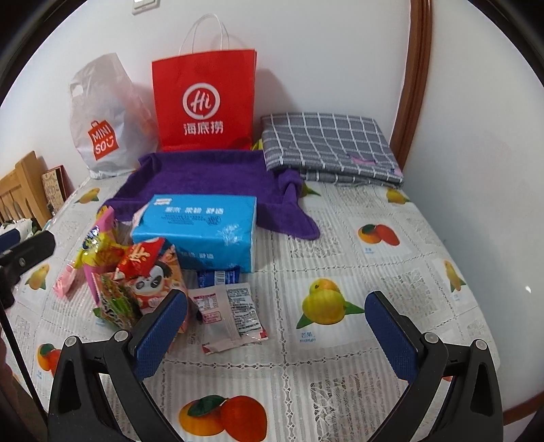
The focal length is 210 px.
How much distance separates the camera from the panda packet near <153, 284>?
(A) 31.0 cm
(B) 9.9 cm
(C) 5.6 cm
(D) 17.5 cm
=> D
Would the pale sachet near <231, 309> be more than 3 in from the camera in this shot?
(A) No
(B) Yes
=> B
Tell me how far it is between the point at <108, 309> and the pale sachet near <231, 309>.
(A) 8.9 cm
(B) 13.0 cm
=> B
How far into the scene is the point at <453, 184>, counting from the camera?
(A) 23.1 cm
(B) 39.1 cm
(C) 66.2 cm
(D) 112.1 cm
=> B
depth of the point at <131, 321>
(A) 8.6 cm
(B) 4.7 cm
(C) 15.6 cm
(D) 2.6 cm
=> C
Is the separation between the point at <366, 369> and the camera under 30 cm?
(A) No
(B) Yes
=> B
